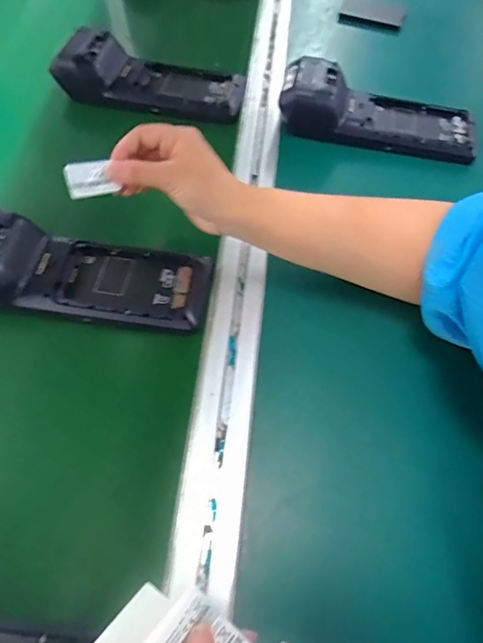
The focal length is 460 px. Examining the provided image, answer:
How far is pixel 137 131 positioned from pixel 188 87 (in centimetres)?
23.4

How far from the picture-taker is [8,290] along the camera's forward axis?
39.4 cm

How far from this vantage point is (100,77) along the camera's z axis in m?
0.537

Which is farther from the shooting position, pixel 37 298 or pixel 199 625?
pixel 37 298

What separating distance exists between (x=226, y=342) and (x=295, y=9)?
56.0 cm

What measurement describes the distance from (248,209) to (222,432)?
179mm

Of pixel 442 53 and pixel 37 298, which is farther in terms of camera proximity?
pixel 442 53

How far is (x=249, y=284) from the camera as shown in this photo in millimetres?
440

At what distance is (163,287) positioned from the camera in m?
0.414

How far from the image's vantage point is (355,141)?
20.34 inches

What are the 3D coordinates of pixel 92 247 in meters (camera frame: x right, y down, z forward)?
(-0.138, -0.069, 0.427)

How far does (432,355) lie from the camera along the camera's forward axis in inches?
15.13

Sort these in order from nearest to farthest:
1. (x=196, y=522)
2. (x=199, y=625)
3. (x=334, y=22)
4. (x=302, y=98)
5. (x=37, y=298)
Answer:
(x=199, y=625) < (x=196, y=522) < (x=37, y=298) < (x=302, y=98) < (x=334, y=22)

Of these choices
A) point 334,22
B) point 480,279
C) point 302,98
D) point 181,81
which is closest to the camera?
point 480,279

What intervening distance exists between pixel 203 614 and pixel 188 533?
0.295 ft

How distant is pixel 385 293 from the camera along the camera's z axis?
1.318ft

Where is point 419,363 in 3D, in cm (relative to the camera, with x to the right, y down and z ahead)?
(14.9, 3.6, 38.8)

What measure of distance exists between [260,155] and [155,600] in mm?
435

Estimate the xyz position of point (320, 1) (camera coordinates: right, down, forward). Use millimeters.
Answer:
(119, -482, 695)

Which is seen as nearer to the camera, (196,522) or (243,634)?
(243,634)

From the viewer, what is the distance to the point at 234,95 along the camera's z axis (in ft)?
1.780

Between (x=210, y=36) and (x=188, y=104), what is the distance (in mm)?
265

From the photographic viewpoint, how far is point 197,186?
36.2 centimetres
